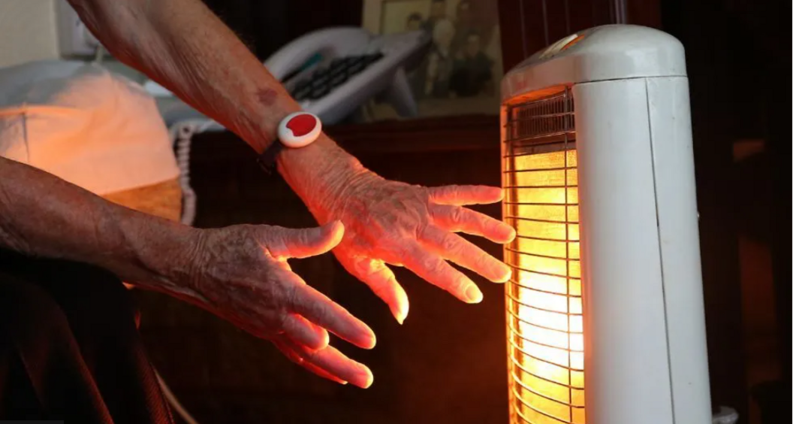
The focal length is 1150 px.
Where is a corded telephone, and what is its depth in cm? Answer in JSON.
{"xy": [339, 72], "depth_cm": 94.1}
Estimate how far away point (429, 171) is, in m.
0.84
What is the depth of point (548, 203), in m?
0.61
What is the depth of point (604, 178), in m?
0.56
